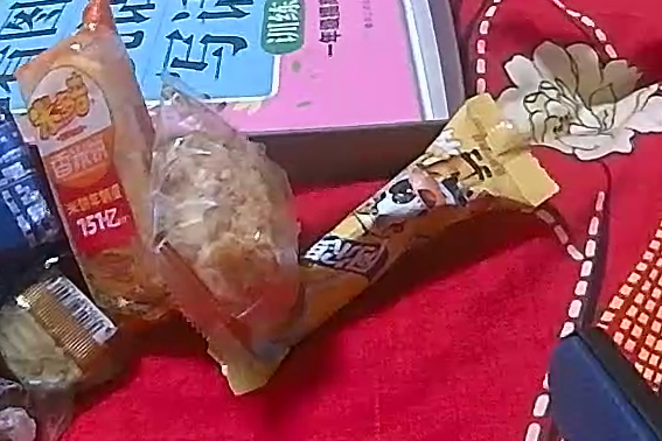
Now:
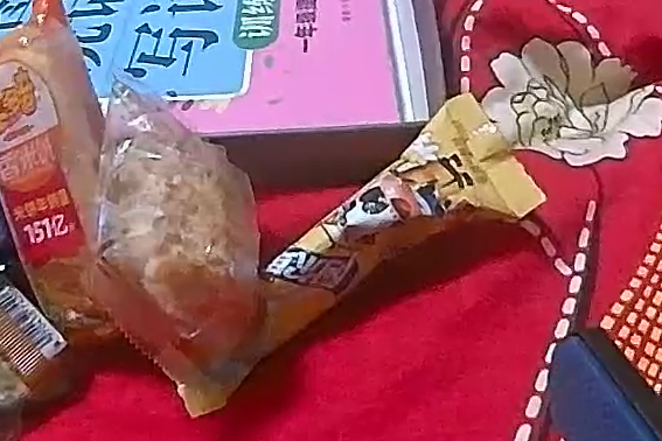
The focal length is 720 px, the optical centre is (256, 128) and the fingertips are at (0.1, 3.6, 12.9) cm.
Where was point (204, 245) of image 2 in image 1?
[253, 232]
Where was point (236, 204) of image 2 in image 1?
[278, 196]
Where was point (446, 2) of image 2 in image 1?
[462, 8]
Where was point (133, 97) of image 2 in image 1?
[182, 99]
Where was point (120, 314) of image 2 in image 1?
[179, 296]
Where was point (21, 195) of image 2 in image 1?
[75, 191]
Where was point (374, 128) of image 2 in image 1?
[399, 127]
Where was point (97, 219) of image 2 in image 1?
[151, 211]
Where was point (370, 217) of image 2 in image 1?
[399, 207]
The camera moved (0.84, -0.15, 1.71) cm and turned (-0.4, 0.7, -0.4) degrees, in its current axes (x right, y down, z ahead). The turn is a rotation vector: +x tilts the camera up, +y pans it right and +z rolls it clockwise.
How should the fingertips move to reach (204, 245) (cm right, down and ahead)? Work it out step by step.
In image 1: (253, 232)
Lens distortion: small
With the camera's turn undone = (253, 232) rotated by (0.4, -0.7, 0.4) degrees = (244, 227)
Disparity in x = 244 − 204 = 40 px
Pixels from centre = 244 − 256 = -12 px
Depth = (focal length × move right − pixels from centre × move ahead) / disparity = (720 × 0.84 − (-12) × 1.71) / 40 = (604.8 − (-20.52)) / 40 = 625.32 / 40 = 15.6 cm
Right of the camera = (x − centre x) × depth / focal length = (204 − 256) × 15.6 / 720 = -1.1 cm
Down from the camera = (y − centre y) × depth / focal length = (245 − 128) × 15.6 / 720 = 2.5 cm
Offset = (right, down, depth) − fingertips = (-1.1, 2.5, 15.6) − (0.1, 3.6, 12.9) = (-1.2, -1.1, 2.7) cm
Would the fingertips close on that exact spot? no
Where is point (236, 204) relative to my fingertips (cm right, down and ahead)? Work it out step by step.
In image 1: (278, 196)
Lens distortion: small
With the camera's turn undone = (278, 196) rotated by (0.4, -0.7, 0.4) degrees = (269, 191)
Disparity in x = 269 − 236 = 33 px
Pixels from centre = 269 − 256 = 13 px
Depth = (focal length × move right − pixels from centre × move ahead) / disparity = (720 × 0.84 − 13 × 1.71) / 33 = (604.8 − 22.23) / 33 = 582.57 / 33 = 17.7 cm
Right of the camera = (x − centre x) × depth / focal length = (236 − 256) × 17.7 / 720 = -0.5 cm
Down from the camera = (y − centre y) × depth / focal length = (204 − 128) × 17.7 / 720 = 1.9 cm
Offset = (right, down, depth) − fingertips = (-0.5, 1.9, 17.7) − (0.1, 3.6, 12.9) = (-0.6, -1.7, 4.8) cm
Would the fingertips close on that exact spot? no
